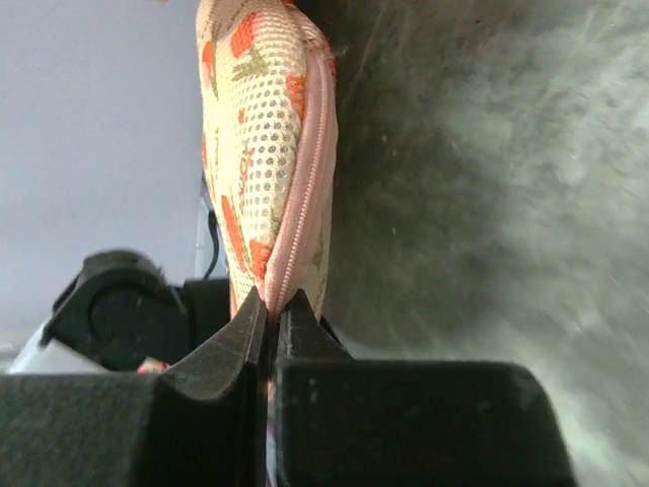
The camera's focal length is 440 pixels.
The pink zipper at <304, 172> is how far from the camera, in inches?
Maybe 4.6 in.
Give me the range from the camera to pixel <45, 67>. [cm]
I'd estimate 44.7 cm.
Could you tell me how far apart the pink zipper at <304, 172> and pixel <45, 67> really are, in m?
Just about 0.472 m.
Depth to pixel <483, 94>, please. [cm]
About 15.8 cm from the camera.
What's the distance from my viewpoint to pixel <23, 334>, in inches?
Looks like 22.8 in.
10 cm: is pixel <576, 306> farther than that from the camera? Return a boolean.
true
